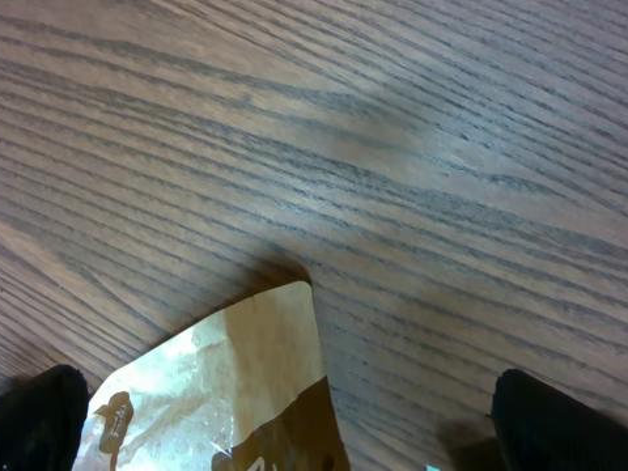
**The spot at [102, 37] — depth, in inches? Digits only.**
7

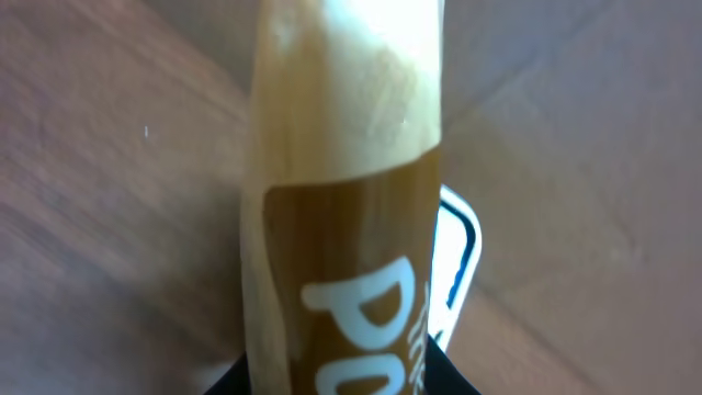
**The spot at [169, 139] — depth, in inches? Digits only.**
9

